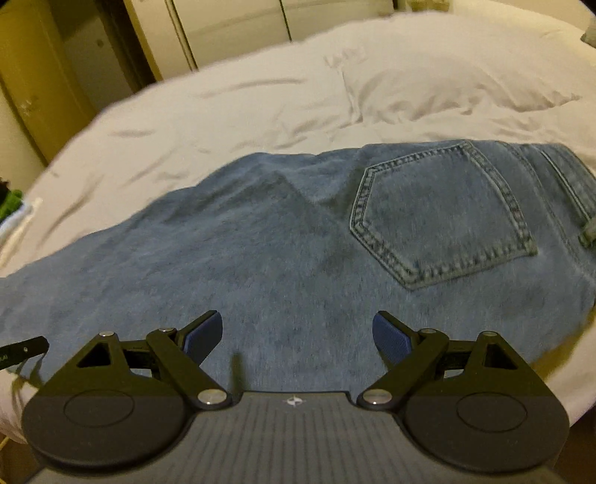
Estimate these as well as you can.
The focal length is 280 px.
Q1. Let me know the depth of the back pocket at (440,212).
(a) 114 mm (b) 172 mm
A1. b

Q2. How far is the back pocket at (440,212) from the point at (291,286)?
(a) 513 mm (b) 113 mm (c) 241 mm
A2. b

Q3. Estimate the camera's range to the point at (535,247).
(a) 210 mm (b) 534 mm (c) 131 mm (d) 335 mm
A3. c

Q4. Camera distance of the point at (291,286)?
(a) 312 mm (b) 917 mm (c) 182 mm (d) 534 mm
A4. c

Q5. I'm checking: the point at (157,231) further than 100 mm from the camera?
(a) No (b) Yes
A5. b

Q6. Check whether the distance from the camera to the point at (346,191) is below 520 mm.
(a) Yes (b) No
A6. a

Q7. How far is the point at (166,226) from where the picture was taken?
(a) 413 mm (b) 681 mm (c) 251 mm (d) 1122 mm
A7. c

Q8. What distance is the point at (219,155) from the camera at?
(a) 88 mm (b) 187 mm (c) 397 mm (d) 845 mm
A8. c

